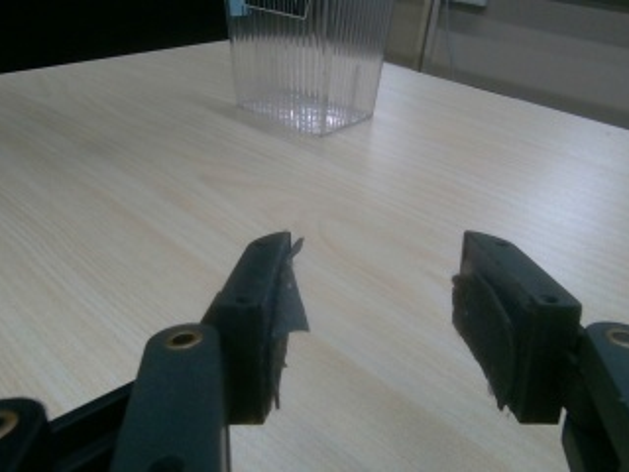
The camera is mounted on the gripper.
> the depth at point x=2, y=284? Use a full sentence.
The z-distance from the camera to point x=2, y=284 is 19.5 centimetres.
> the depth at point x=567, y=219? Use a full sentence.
The z-distance from the camera to point x=567, y=219 is 26.5 centimetres.
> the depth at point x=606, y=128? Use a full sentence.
The z-distance from the camera to point x=606, y=128 is 40.3 centimetres.
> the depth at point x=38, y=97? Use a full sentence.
The z-distance from the camera to point x=38, y=97 is 37.2 centimetres.
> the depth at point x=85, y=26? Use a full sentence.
The z-distance from the camera to point x=85, y=26 is 61.2 centimetres.
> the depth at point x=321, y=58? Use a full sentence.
The z-distance from the camera to point x=321, y=58 is 30.4 centimetres.
